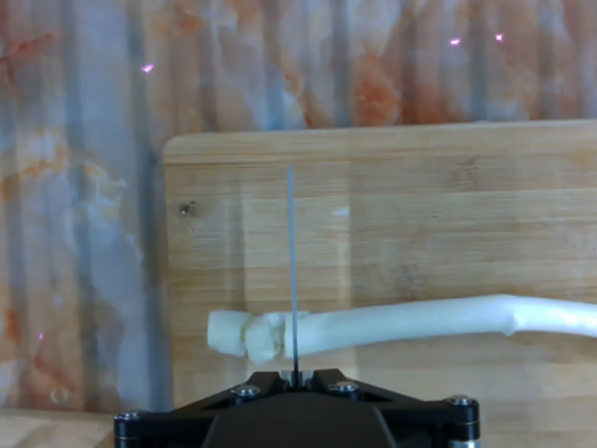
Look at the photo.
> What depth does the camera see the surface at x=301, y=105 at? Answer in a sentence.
It's 337 mm away.
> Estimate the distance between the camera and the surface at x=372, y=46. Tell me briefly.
Estimated at 335 mm.
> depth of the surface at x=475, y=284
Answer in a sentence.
The surface at x=475, y=284 sits about 322 mm away.
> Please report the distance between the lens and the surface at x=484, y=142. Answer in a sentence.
The depth is 320 mm.
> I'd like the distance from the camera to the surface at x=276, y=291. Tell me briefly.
Estimated at 324 mm.
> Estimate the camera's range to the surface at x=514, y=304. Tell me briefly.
About 311 mm.
